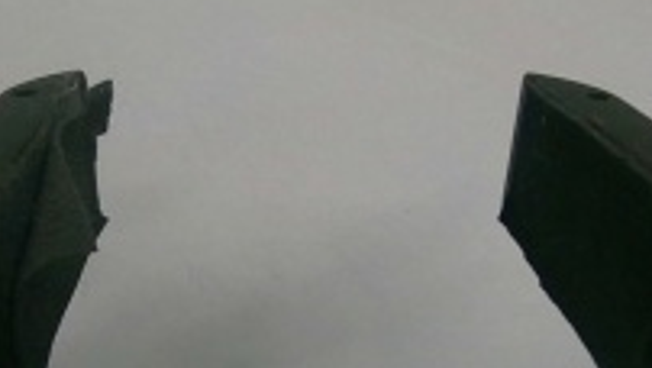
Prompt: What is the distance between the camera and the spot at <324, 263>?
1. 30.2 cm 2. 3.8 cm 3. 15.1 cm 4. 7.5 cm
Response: 3. 15.1 cm

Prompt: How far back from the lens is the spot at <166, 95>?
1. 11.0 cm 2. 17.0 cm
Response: 2. 17.0 cm

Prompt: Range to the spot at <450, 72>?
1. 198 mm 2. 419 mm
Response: 1. 198 mm

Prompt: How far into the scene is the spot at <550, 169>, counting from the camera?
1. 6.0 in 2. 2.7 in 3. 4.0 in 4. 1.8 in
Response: 3. 4.0 in

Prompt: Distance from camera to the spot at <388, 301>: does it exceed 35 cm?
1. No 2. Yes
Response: 1. No

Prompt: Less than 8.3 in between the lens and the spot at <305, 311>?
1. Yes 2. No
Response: 1. Yes

